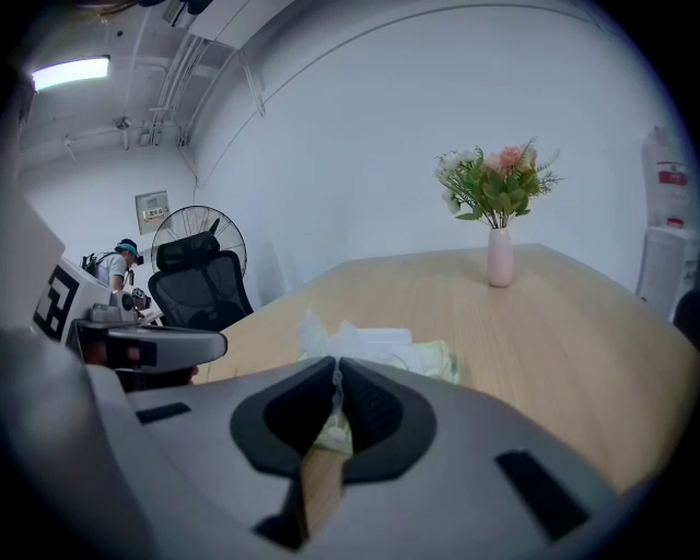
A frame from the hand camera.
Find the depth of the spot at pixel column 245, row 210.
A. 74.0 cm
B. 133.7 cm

B

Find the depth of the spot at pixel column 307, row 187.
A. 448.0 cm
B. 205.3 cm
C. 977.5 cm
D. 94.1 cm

D

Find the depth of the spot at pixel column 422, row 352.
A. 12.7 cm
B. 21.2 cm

A

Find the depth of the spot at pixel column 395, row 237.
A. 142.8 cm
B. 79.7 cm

B

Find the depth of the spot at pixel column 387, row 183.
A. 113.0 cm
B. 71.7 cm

B

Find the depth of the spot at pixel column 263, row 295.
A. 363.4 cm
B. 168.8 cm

B

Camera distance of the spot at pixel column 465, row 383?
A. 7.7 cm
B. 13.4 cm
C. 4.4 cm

B

